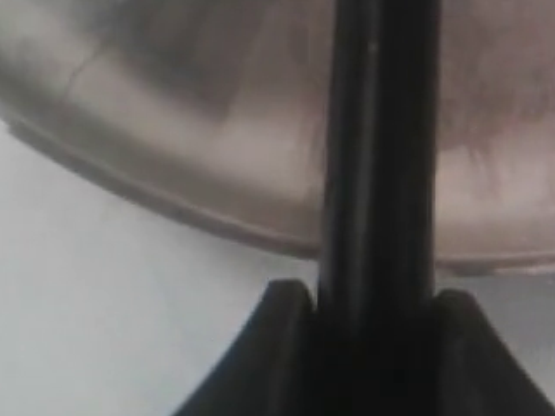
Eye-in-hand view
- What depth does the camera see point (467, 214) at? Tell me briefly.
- Close to 5.7 in.
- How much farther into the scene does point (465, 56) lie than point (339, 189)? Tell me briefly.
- Looks like 1.3 in.
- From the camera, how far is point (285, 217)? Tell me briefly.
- About 5.8 in.
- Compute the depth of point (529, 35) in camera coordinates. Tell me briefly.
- About 5.7 in from the camera.
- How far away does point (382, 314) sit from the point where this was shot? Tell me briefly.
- 4.3 in.
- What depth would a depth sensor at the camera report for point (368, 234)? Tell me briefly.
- Roughly 4.3 in from the viewpoint.
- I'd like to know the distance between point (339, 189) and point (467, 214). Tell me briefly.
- About 1.6 in.
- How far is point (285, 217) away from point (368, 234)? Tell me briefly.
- I'd say 1.5 in.
